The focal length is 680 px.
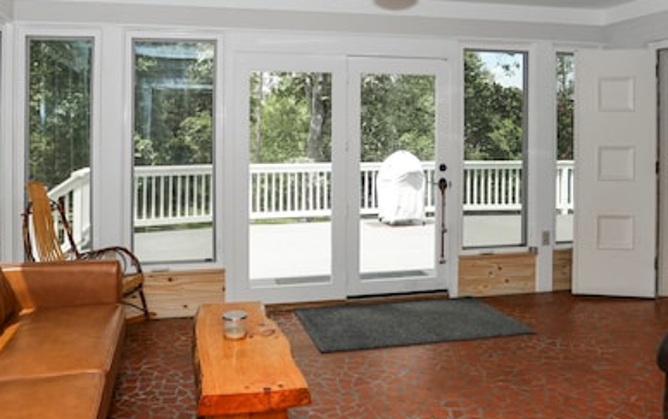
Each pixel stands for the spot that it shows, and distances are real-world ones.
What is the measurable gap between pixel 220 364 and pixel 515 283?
391 centimetres

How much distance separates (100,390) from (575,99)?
15.4ft

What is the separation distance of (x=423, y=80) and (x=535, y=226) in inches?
65.7

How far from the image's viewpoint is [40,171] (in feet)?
17.1

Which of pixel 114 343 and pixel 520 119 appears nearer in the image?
pixel 114 343

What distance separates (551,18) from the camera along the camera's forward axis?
5.95 m

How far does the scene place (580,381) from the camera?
376 centimetres

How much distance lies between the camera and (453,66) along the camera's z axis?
19.1ft

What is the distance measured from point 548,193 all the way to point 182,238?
10.5 ft

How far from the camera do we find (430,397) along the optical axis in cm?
358

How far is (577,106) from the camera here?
19.1ft

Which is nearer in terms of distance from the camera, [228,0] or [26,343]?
[26,343]

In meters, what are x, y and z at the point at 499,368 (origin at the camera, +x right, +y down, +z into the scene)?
(0.99, 0.94, 4.03)

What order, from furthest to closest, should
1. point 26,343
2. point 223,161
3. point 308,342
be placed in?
1. point 223,161
2. point 308,342
3. point 26,343

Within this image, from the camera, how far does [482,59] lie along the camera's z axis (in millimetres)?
5937

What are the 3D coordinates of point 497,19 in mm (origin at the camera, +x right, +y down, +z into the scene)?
(1442, -1669, 5832)

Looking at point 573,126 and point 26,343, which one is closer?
point 26,343

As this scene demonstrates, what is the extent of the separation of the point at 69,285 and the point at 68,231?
1.21 meters

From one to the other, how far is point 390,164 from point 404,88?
26.2 inches

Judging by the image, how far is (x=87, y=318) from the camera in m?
3.51

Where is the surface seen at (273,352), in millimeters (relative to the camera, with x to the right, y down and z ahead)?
(-247, 589, 2835)

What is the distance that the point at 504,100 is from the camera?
6008 mm

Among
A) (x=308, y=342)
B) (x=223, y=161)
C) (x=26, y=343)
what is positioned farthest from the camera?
(x=223, y=161)
